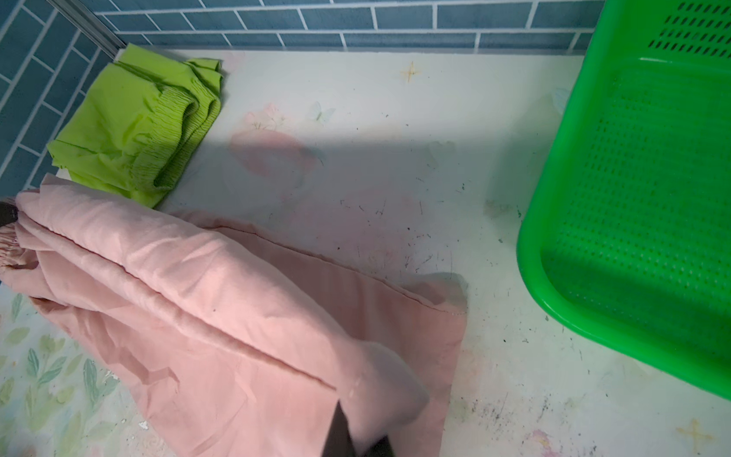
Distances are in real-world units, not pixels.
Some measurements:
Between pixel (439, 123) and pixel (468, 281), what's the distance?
about 8.2 inches
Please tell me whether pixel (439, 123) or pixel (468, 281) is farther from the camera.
pixel (439, 123)
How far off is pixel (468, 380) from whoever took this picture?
about 12.3 inches
